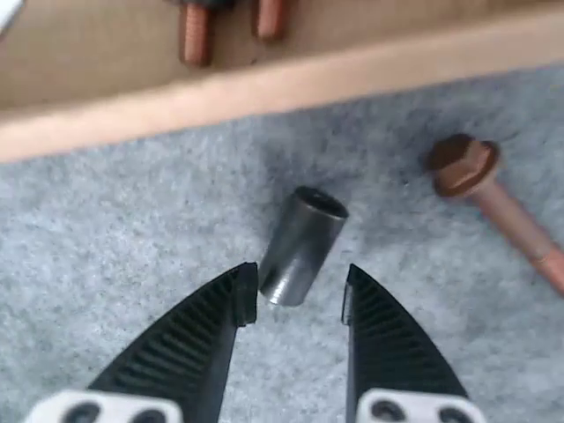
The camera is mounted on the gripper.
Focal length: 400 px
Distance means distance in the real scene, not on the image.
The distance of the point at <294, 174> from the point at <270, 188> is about 0.9 centimeters.
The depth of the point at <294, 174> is 12.6 centimeters.
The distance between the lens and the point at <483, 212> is 12.0 centimeters.
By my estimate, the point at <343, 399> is 16.0 centimeters from the camera.
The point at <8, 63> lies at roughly 11.5 centimeters from the camera.
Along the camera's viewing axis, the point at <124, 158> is 12.5 centimeters out.
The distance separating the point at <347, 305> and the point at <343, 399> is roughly 6.4 centimeters.
